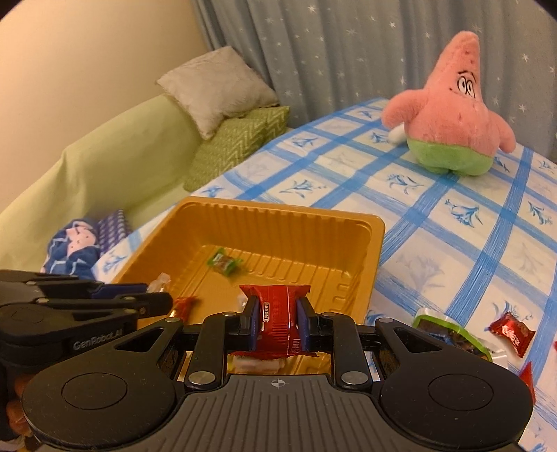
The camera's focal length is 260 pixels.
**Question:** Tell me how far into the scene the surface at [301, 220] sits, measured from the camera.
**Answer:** 279 mm.

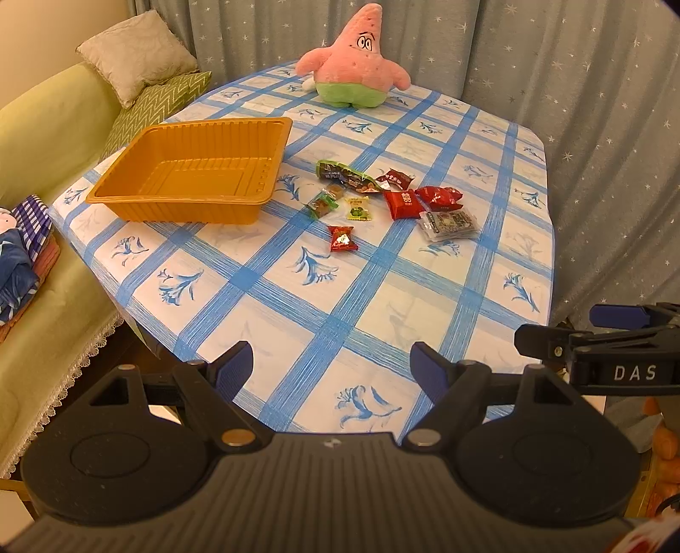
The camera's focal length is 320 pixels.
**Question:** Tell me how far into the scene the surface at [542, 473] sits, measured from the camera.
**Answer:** 41 mm.

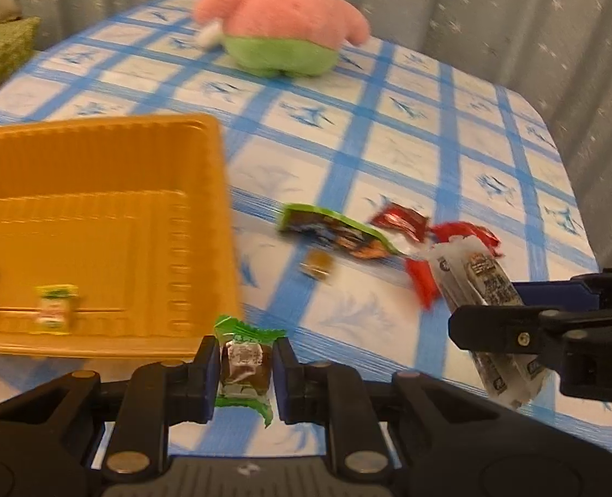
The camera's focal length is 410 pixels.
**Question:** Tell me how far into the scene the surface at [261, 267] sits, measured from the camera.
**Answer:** 320 mm.

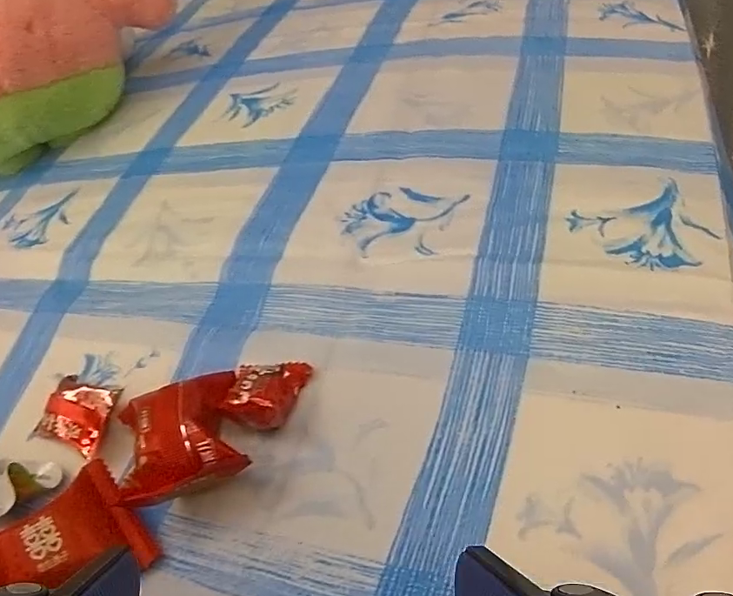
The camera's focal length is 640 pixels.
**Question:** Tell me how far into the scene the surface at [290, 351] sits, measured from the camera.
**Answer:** 265 mm.

